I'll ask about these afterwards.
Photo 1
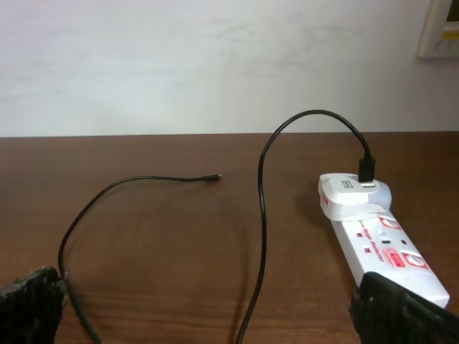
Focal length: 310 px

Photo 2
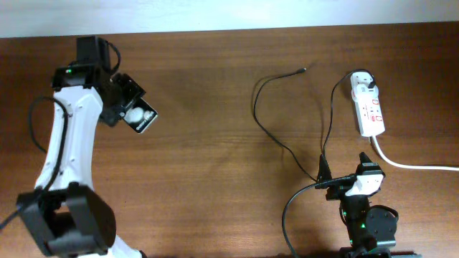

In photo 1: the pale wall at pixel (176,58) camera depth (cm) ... 55.3
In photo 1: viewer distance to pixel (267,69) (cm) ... 56.6
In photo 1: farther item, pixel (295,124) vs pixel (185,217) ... pixel (295,124)
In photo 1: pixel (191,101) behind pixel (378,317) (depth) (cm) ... 50.7
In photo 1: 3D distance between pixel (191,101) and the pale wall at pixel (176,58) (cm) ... 8.5
